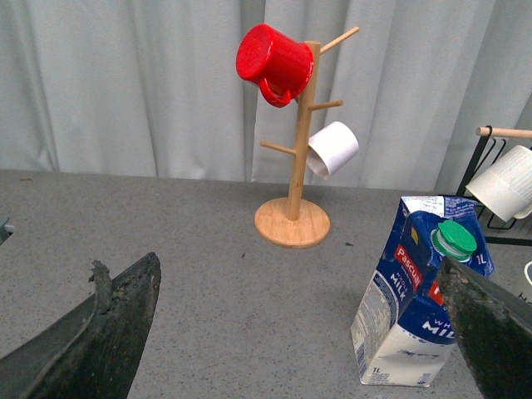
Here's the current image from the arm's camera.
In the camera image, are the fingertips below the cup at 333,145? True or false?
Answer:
True.
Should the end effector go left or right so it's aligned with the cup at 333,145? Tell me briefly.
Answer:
Right!
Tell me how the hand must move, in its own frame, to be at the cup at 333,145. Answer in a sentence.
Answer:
Shift 9.2 cm right, 10.5 cm down and 39.3 cm forward.
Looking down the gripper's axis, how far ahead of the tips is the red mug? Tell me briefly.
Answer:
About 32.1 cm along the axis.
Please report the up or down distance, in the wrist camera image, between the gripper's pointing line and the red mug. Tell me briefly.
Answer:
1.9 cm up in the wrist view.
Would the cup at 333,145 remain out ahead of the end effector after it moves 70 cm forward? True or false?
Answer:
false
